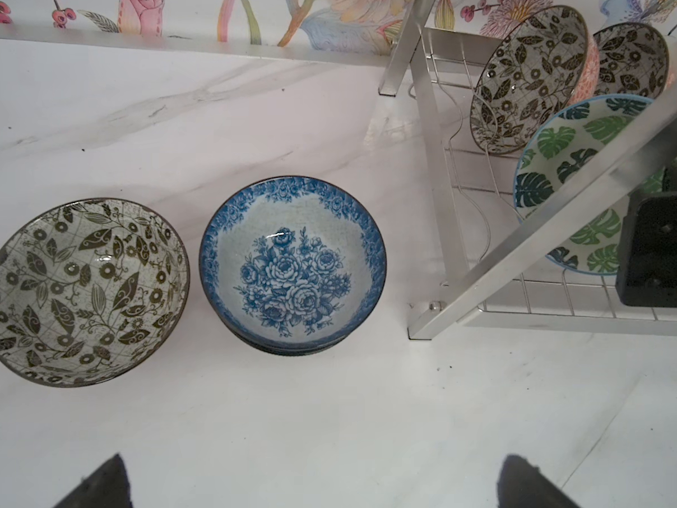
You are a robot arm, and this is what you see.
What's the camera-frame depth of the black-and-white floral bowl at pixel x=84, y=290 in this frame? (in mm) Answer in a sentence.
The distance between the lens and the black-and-white floral bowl at pixel x=84, y=290 is 258 mm.

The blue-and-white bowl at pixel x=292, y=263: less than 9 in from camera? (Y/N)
N.

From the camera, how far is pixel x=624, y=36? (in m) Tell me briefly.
Pixel x=624, y=36 appears at a camera distance of 0.353 m.

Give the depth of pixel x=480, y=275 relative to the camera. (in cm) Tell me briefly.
The range from the camera to pixel x=480, y=275 is 22.1 cm.

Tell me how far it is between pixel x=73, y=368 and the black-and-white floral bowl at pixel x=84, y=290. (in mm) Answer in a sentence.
The 3D distance between pixel x=73, y=368 and the black-and-white floral bowl at pixel x=84, y=290 comes to 59 mm.

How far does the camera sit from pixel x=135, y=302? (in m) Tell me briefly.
The distance between the lens and pixel x=135, y=302 is 0.266 m.

